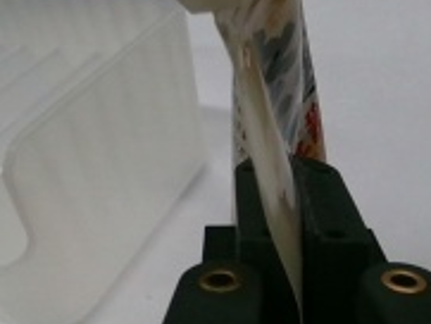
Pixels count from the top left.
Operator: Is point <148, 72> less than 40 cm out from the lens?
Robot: yes
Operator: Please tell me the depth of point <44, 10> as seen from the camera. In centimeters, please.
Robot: ~27.9 cm
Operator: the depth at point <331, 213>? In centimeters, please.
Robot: ~8.6 cm
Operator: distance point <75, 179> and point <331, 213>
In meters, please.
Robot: ~0.118 m
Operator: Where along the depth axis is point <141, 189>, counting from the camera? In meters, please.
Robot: ~0.224 m
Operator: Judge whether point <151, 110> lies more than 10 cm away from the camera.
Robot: yes
